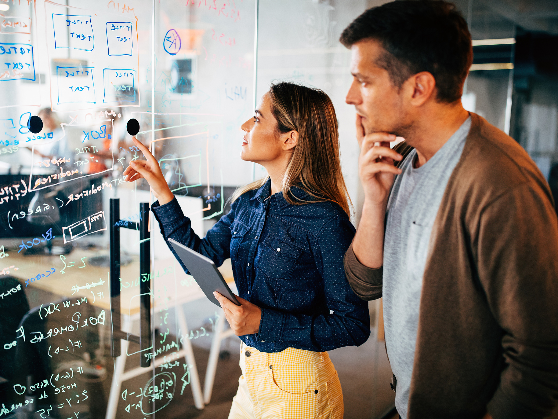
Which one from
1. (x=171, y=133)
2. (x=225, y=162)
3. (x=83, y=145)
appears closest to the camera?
(x=83, y=145)

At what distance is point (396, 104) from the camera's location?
957mm

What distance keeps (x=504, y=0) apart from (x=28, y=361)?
468 centimetres

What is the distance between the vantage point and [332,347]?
1.26 meters

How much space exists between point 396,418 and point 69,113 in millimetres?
2568

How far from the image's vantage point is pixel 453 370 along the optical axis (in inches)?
36.2

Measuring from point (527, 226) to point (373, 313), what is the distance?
2.36 m

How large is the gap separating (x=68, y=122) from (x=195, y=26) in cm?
68

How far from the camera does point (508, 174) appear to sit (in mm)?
827

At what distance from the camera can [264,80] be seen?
205cm

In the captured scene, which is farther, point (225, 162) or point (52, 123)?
point (225, 162)

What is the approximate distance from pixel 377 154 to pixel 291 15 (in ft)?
4.77

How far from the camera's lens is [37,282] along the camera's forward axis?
4.02 feet

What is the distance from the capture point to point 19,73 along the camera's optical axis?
44.8 inches

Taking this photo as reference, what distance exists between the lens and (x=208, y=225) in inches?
73.7

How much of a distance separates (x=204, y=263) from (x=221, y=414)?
1.23 metres

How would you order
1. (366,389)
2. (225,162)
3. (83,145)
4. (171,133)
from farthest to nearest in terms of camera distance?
(366,389), (225,162), (171,133), (83,145)

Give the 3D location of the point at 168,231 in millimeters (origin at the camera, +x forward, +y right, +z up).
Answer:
(1426, -357, -70)

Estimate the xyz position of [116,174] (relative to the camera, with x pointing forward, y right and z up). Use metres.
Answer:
(1.41, -0.52, 0.11)

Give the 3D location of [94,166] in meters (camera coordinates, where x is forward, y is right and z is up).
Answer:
(1.35, -0.56, 0.13)

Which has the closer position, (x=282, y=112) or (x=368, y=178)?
(x=368, y=178)

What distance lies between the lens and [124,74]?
4.59ft
